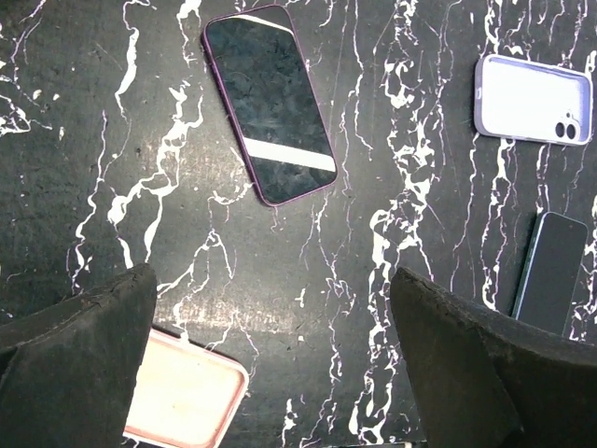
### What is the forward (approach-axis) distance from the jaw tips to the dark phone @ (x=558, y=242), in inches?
7.0 in

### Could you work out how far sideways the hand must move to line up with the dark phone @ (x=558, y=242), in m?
right: 0.299 m

